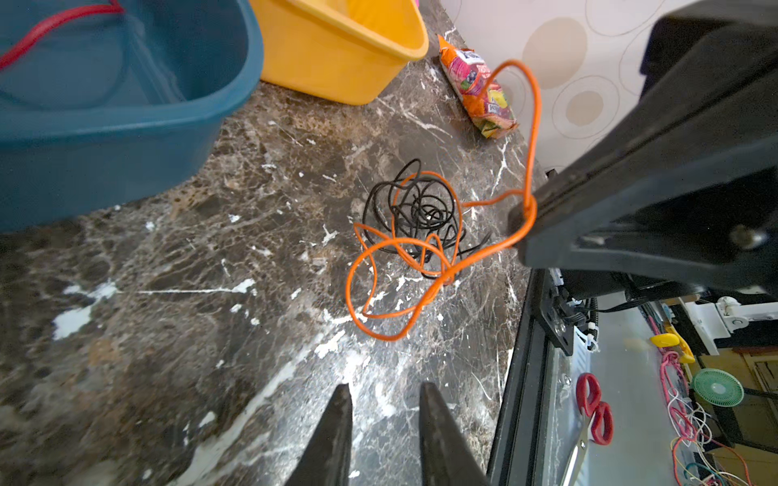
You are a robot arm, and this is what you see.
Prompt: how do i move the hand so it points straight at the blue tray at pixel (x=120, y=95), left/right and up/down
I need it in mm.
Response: left: 119 mm / up: 88 mm

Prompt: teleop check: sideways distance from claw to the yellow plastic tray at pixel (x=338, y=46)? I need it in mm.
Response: left: 25 mm

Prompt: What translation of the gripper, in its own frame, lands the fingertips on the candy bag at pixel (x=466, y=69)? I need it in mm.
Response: right: 113 mm / up: 118 mm / forward: 362 mm

